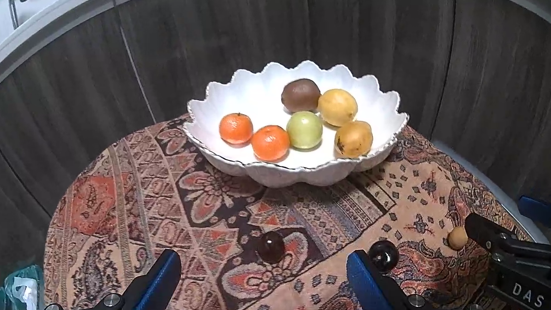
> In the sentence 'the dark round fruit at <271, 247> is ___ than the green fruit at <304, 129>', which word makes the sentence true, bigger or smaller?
smaller
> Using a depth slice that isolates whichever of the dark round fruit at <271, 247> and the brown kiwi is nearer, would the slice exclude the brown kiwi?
yes
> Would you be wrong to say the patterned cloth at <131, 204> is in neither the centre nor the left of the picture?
yes
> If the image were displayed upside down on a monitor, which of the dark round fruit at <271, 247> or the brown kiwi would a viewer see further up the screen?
the dark round fruit
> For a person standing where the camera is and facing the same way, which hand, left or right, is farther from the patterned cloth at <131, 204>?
right
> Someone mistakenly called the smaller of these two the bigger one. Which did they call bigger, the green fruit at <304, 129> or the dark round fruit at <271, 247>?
the dark round fruit
